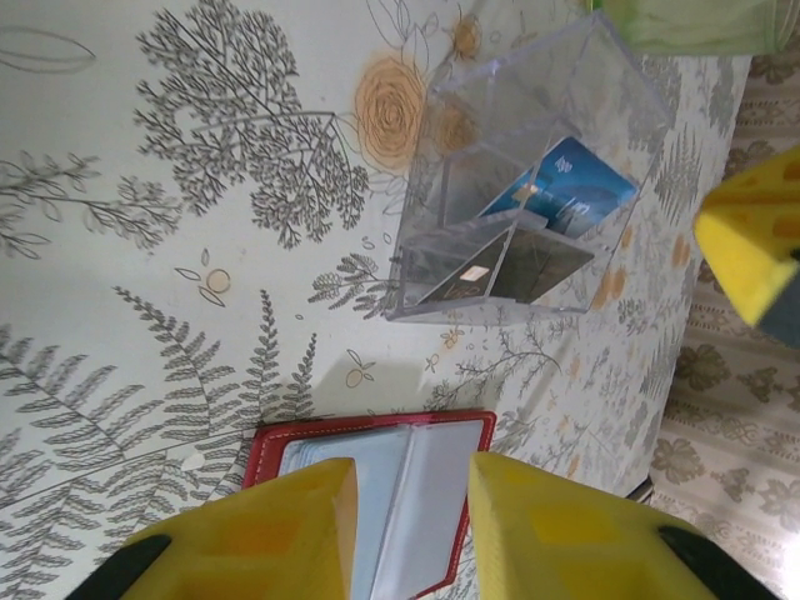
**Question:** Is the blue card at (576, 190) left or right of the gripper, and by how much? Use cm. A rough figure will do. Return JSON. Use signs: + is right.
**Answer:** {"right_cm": 7}

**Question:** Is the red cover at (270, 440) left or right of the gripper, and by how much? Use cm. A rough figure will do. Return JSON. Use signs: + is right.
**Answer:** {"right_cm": -5}

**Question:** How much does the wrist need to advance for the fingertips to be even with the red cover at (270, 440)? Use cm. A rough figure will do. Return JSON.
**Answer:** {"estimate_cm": 6}

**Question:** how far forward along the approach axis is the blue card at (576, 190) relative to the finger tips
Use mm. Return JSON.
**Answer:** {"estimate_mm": 138}

